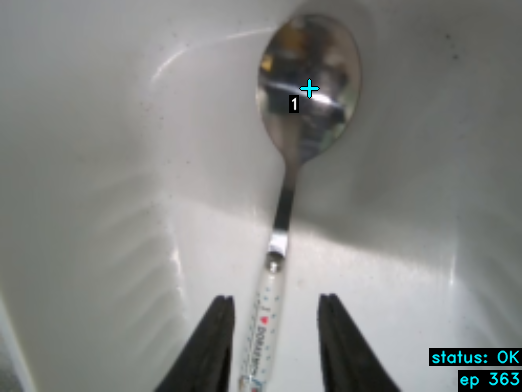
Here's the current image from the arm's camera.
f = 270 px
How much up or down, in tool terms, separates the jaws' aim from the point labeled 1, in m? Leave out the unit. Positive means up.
0.068

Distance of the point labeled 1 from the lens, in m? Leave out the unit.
0.089

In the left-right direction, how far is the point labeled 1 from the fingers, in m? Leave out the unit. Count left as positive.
-0.012

